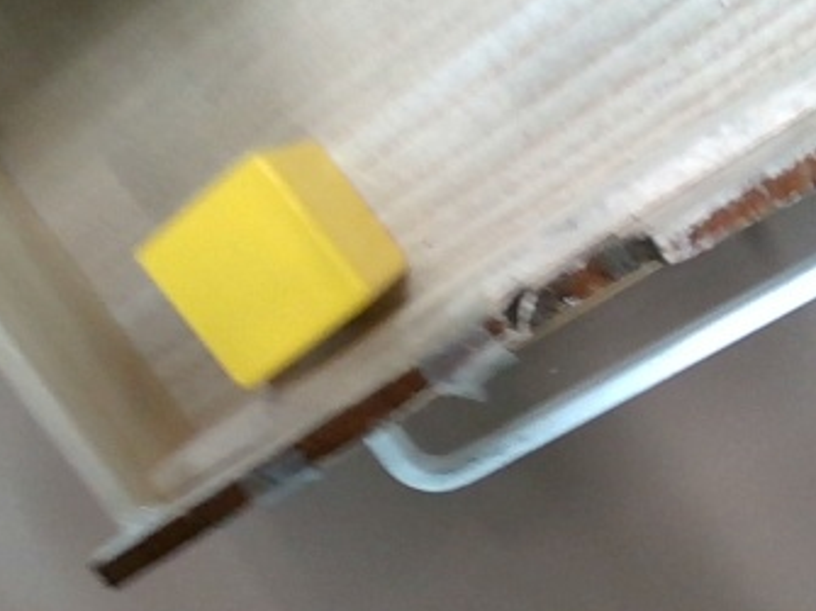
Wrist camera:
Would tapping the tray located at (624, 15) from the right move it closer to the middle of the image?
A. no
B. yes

B

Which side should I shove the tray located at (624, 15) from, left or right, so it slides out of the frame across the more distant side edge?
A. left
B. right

B

